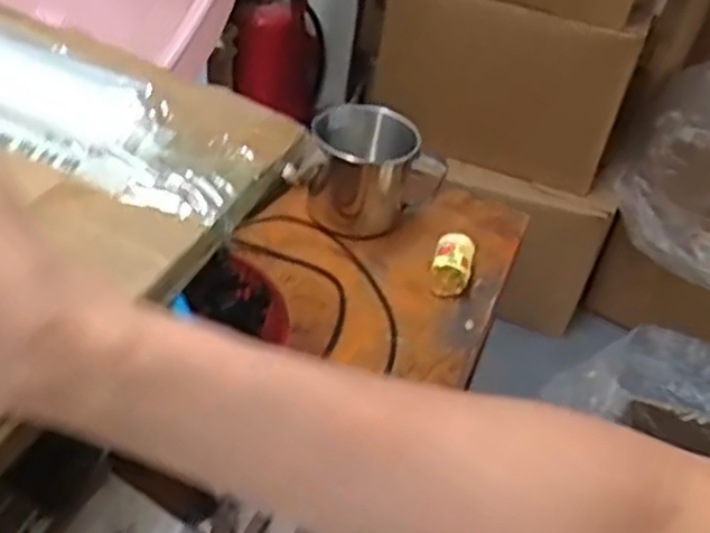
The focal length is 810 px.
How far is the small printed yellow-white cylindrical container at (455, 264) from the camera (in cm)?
53.9
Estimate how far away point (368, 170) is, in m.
0.547
